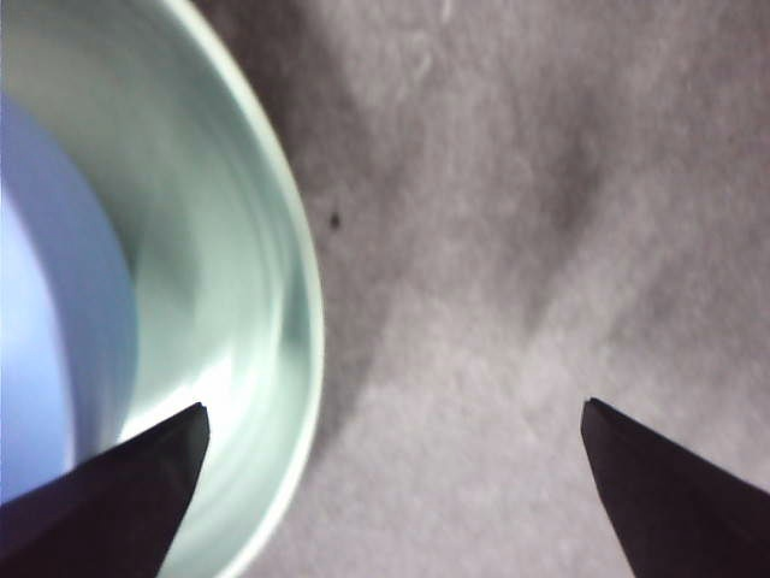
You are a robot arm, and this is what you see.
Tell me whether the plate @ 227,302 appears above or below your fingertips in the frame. above
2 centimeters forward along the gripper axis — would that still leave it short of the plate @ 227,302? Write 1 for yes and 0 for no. 1
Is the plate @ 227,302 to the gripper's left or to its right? left
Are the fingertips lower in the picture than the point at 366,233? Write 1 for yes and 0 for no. 1
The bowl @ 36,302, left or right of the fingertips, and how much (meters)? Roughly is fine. 0.06 meters to the left
